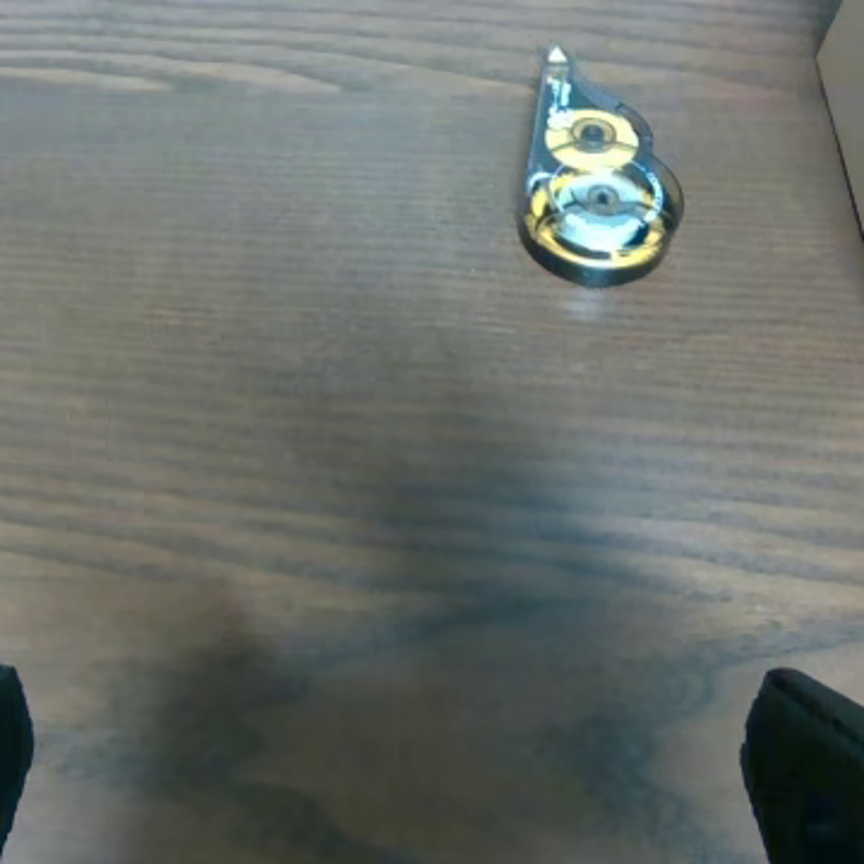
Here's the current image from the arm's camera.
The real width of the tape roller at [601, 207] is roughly 0.04 metres.
